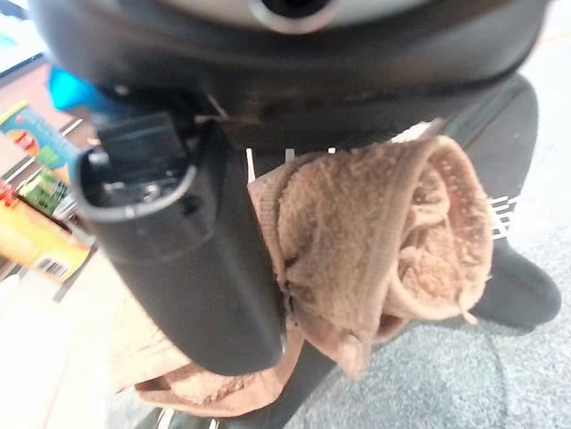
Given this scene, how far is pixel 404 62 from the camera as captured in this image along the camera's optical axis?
43 millimetres

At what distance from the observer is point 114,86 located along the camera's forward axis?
4.7 centimetres

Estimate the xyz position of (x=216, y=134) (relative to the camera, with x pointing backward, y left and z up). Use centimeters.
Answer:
(-5.6, 1.4, 1.8)

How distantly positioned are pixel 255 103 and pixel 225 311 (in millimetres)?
47

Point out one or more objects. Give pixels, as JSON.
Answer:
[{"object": "cloth", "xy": [384, 251]}]

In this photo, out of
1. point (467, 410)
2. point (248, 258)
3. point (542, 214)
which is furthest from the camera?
point (542, 214)

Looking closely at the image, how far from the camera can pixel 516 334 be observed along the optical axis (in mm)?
373

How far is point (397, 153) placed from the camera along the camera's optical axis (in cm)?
6.2

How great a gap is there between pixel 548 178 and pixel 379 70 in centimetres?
65.6

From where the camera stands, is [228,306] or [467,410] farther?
[467,410]

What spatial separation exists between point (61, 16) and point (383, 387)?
0.502m

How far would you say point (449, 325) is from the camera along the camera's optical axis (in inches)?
16.53

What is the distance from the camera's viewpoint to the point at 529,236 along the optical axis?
44.8cm

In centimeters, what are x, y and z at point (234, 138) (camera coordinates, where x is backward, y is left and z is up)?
(-6.3, 1.1, 2.0)

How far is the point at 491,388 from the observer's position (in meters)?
0.350

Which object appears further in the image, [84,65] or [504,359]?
[504,359]

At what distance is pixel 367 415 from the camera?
0.401 m

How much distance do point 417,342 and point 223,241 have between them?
1.548 ft
